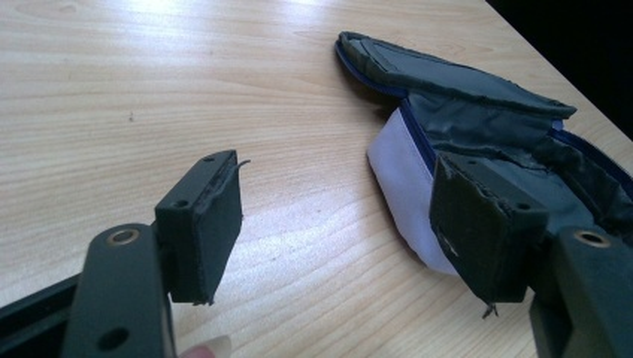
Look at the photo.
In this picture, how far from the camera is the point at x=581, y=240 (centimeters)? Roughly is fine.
Roughly 7 cm

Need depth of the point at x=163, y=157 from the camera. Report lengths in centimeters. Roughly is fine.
Roughly 16 cm

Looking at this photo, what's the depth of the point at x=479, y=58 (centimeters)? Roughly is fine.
Roughly 41 cm

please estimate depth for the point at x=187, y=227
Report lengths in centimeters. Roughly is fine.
Roughly 7 cm

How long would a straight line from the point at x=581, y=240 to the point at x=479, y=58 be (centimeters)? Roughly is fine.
Roughly 42 cm

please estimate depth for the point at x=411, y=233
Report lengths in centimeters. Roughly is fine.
Roughly 18 cm

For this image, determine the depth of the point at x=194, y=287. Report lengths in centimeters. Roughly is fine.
Roughly 7 cm

